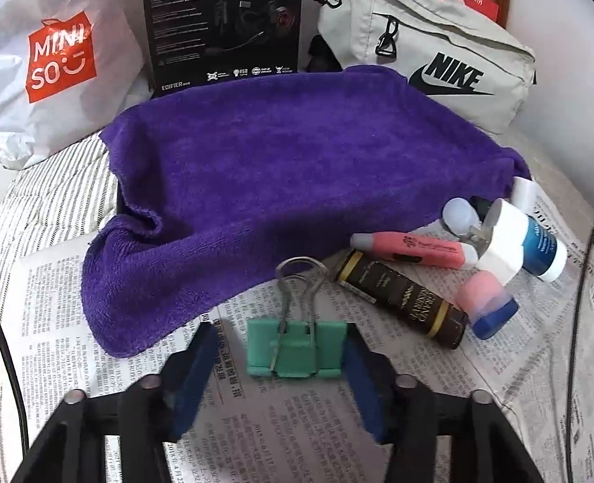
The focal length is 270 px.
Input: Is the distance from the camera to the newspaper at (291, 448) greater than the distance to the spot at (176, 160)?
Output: no
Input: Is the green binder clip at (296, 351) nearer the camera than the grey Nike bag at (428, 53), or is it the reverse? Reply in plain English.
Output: Between the grey Nike bag at (428, 53) and the green binder clip at (296, 351), the nearer to the camera turns out to be the green binder clip.
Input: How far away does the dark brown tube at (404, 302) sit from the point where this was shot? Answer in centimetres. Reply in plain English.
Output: Looking through the camera, the dark brown tube at (404, 302) is about 12.7 cm away.
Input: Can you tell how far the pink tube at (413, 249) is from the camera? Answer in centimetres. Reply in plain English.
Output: The distance from the camera to the pink tube at (413, 249) is 14.7 cm.
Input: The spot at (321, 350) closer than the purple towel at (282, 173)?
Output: yes
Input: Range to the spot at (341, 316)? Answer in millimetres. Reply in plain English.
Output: In this image, the depth of the spot at (341, 316) is roughly 131 mm.
